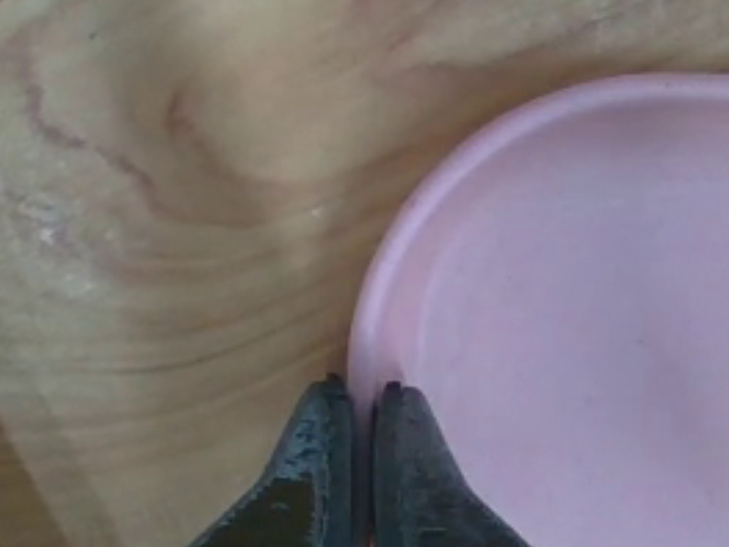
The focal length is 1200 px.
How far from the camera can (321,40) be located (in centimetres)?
14.1

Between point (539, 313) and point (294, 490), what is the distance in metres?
0.054

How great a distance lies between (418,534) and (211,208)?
2.42 inches

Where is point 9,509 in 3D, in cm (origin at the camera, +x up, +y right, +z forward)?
(-3.0, -4.6, 15.4)

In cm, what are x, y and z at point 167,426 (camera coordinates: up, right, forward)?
(-2.0, -2.5, 15.3)

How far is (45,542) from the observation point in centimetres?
15.6

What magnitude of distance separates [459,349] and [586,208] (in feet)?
0.077

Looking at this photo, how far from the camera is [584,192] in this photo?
146 mm

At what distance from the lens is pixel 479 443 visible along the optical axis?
6.04 inches

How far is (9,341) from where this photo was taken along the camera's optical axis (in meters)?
0.148

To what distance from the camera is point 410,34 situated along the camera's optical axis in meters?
0.142

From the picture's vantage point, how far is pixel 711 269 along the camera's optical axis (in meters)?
0.150

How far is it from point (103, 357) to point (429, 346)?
0.041m

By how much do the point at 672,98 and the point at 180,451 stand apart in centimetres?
7.6

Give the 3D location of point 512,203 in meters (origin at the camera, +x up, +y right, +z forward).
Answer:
(0.009, 0.018, 0.146)

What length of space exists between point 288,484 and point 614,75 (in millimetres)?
68

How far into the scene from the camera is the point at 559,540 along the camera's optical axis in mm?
158

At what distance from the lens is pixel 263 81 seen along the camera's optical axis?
0.467ft
